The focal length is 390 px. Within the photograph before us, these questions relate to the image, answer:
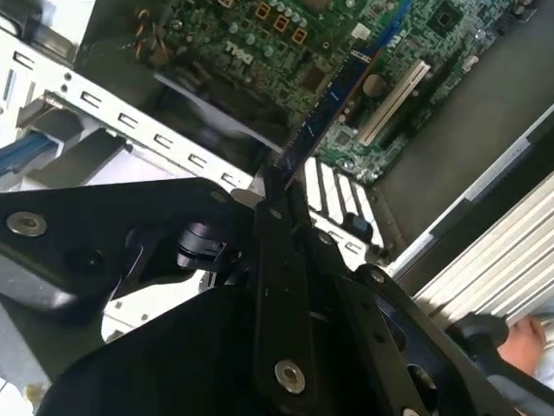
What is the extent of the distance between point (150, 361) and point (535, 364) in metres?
0.860

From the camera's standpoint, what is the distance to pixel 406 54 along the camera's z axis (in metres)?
0.339

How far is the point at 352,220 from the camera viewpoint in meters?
0.274

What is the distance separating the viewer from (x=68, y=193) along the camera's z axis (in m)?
0.082

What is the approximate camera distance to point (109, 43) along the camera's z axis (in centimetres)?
24.0

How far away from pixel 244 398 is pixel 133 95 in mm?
203

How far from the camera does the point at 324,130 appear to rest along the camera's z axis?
5.66 inches

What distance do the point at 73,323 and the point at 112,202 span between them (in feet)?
0.096

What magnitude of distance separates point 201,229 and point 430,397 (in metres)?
0.070

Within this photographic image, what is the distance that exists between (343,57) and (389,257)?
181mm

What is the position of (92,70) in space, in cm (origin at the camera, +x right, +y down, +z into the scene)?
(-10.7, -8.0, 21.7)

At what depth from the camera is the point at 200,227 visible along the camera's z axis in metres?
0.102

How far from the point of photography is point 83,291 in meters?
0.064

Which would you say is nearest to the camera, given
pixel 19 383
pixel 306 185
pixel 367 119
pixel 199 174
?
pixel 19 383

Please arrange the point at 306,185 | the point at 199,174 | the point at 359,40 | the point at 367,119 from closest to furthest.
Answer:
the point at 199,174, the point at 306,185, the point at 359,40, the point at 367,119

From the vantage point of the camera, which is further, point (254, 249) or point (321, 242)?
point (321, 242)

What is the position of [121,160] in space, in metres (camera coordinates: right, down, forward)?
(-0.164, -0.050, 0.397)

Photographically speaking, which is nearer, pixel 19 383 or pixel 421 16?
pixel 19 383

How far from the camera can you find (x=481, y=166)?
0.895ft

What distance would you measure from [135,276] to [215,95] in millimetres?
181

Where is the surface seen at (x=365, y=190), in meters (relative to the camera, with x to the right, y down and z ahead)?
(0.091, -0.018, 0.398)

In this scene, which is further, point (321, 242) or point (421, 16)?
point (421, 16)

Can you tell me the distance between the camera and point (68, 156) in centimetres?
31.3
